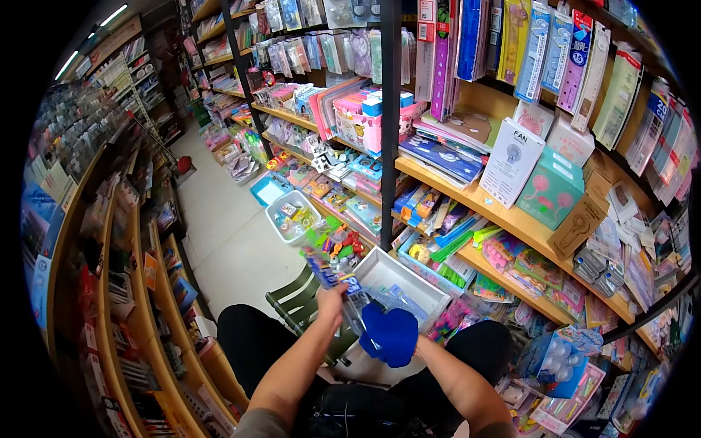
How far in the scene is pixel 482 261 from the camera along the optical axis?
1.944 feet

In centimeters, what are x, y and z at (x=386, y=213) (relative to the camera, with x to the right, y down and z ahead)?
(7.6, -2.2, 74.9)

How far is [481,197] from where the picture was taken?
0.475 m

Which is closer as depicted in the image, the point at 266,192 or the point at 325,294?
the point at 325,294

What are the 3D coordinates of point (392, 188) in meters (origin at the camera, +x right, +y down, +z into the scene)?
(0.086, -0.093, 0.665)

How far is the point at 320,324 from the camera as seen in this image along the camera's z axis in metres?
0.405

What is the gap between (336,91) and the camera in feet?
1.867

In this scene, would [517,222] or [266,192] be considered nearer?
[517,222]

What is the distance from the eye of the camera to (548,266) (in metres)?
0.509

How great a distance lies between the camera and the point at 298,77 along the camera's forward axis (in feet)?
3.298

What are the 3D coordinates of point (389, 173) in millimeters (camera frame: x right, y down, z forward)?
(71, -127, 610)

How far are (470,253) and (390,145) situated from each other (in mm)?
387

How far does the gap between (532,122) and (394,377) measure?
0.959 metres

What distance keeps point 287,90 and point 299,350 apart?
36.74 inches

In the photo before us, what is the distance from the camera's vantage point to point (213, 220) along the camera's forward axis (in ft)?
4.147

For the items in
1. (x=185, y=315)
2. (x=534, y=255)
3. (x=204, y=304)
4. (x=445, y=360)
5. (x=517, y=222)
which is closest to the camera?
(x=445, y=360)

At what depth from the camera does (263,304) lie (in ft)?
2.980

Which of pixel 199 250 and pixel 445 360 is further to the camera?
pixel 199 250

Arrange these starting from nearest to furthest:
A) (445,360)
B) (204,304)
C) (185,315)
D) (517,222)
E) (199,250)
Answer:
(445,360) → (517,222) → (185,315) → (204,304) → (199,250)

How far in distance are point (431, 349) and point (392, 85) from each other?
0.544 m

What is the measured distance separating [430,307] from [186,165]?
8.340ft

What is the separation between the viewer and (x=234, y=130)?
1.644m

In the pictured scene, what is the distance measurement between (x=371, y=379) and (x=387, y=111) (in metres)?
0.908
